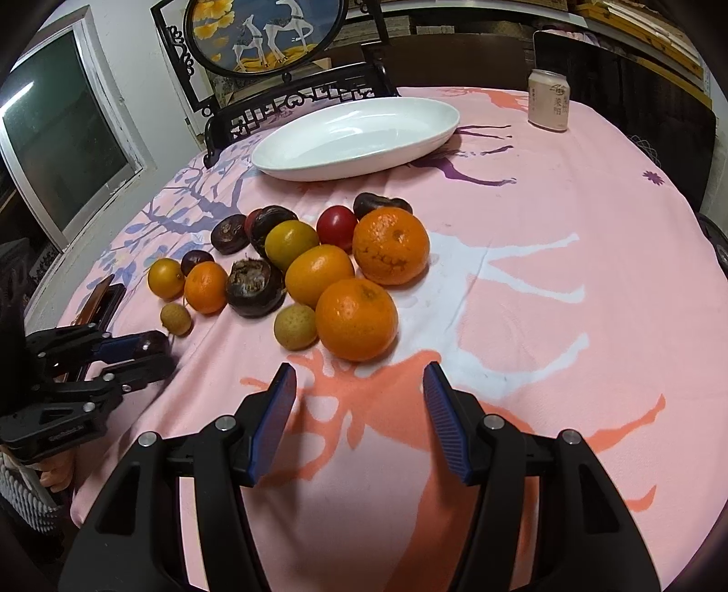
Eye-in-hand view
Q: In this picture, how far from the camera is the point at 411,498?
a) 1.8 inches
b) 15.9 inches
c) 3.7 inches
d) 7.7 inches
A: c
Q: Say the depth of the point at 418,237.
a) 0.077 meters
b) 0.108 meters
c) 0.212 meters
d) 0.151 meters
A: d
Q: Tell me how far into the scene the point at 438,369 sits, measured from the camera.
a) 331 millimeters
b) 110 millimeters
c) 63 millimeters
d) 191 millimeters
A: b
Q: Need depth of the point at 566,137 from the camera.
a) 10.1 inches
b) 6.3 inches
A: a
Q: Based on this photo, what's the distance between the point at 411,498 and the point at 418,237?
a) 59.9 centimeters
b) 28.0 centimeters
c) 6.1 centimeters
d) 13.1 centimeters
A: d
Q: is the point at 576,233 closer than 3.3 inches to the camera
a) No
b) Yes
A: a
